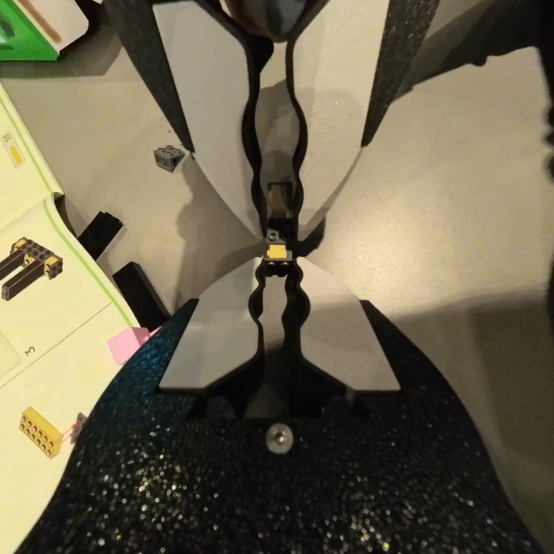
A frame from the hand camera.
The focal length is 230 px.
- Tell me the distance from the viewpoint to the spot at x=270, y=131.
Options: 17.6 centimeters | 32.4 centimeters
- 17.6 centimeters
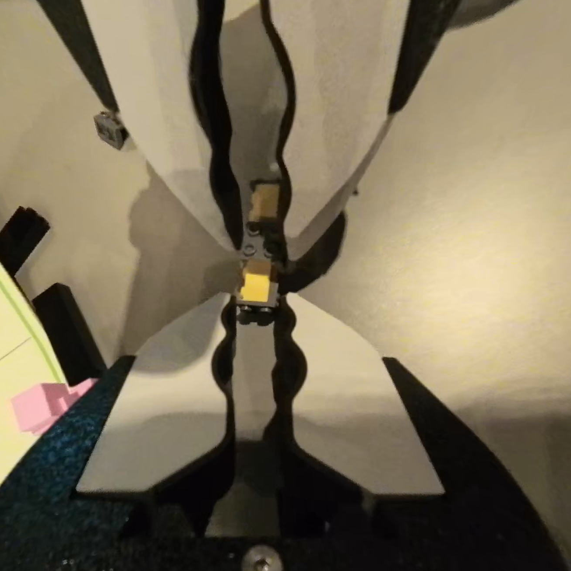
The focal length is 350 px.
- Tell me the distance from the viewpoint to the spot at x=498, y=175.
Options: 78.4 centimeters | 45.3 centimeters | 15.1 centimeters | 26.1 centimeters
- 15.1 centimeters
